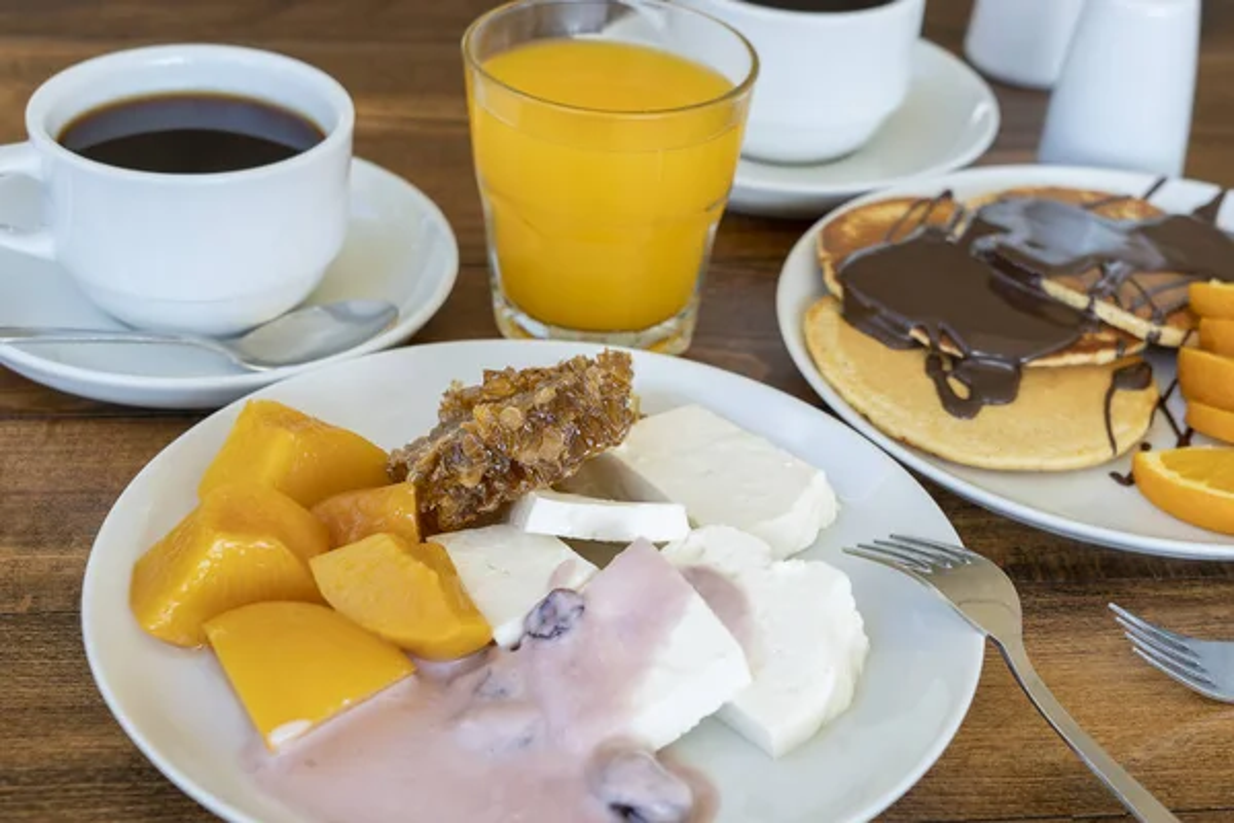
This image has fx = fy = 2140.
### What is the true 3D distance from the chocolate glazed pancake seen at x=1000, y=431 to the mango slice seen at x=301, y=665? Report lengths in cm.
22.0 cm.

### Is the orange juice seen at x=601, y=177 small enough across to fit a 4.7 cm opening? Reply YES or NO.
NO.

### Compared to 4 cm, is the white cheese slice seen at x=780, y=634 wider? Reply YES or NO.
YES.

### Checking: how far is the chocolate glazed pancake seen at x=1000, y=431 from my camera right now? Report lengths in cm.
61.1 cm.

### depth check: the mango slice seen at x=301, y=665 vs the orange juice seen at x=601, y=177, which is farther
The orange juice.

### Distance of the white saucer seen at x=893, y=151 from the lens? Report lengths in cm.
76.8 cm.

